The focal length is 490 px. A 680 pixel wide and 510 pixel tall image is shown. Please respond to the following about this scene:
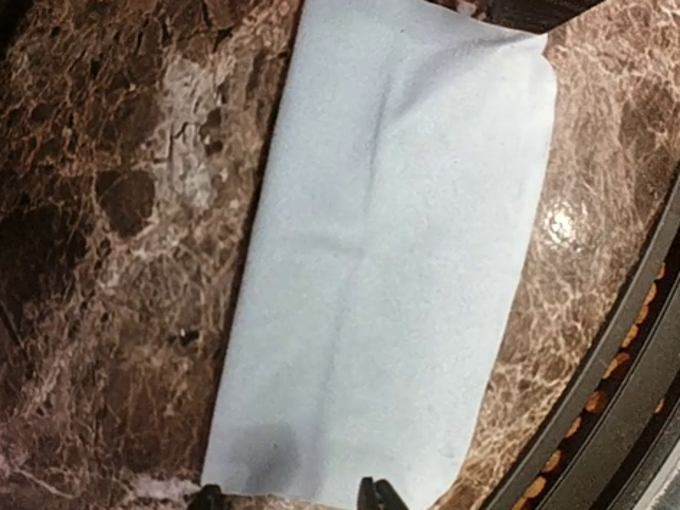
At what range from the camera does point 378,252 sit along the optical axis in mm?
120

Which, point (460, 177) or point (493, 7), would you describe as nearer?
point (493, 7)

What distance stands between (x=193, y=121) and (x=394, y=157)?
0.050m

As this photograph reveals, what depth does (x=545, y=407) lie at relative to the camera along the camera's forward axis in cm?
13.0

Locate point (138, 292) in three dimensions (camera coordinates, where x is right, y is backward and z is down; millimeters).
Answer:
(-49, -114, 9)

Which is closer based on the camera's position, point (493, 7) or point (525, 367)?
point (493, 7)

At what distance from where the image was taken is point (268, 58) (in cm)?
11.3

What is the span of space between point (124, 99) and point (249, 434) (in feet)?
0.298

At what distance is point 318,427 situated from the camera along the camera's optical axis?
0.122 m

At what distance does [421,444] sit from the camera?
125 mm

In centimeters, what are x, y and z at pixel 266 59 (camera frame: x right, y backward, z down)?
(-1.7, -11.3, -4.8)

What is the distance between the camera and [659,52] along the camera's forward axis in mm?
125

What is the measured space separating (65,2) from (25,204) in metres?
0.056

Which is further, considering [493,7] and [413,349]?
[413,349]

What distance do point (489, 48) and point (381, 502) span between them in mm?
110

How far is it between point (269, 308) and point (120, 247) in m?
0.040

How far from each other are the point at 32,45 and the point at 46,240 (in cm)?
5.4

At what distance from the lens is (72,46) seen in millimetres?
107

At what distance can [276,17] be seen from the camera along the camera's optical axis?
0.368 ft

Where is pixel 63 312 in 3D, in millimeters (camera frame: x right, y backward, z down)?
(-71, -113, 15)

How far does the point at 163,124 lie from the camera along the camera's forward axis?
0.366ft
